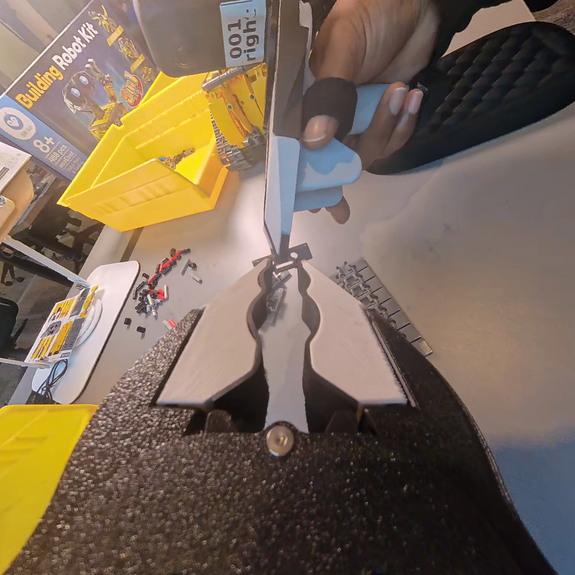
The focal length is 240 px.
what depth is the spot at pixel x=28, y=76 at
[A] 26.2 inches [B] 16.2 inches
B

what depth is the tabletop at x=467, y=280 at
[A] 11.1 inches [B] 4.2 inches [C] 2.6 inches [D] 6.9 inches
D

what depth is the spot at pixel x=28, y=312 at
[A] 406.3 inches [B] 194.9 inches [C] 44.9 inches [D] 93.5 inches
D

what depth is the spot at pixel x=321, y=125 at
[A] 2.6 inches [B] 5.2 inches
B

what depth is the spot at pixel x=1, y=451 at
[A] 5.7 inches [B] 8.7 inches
B

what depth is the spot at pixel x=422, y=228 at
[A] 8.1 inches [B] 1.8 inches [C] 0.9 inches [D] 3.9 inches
A

